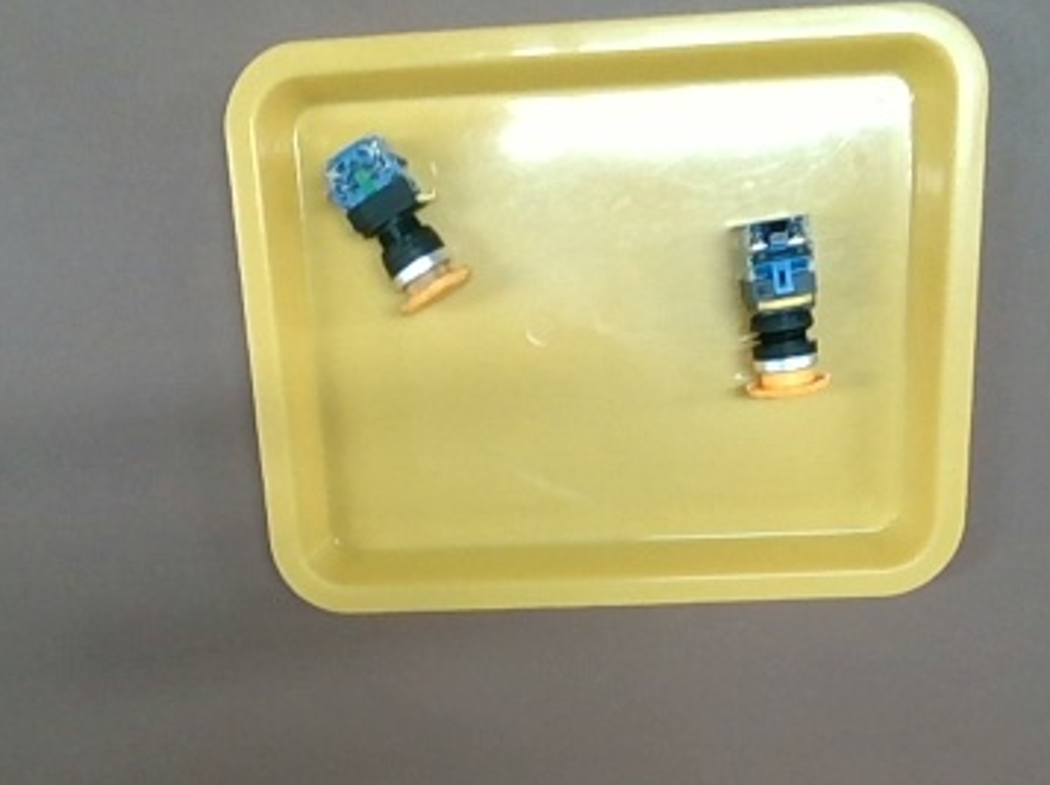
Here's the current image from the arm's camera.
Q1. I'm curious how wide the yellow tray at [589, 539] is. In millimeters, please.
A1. ~332 mm

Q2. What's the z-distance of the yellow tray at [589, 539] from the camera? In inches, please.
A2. ~22.6 in

